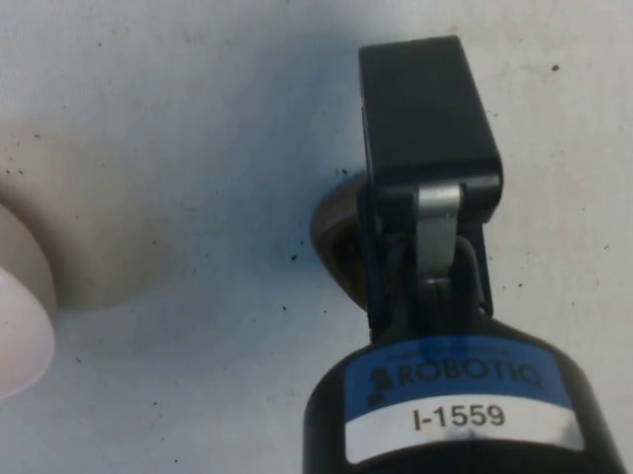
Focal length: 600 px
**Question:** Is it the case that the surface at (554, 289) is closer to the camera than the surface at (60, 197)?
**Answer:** no

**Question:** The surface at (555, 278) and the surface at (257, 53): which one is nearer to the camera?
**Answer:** the surface at (257, 53)

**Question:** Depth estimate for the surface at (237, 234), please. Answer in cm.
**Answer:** about 29.4 centimeters

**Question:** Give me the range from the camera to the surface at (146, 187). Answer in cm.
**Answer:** about 27.0 centimeters

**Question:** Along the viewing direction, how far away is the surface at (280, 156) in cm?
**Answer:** about 26.3 centimeters

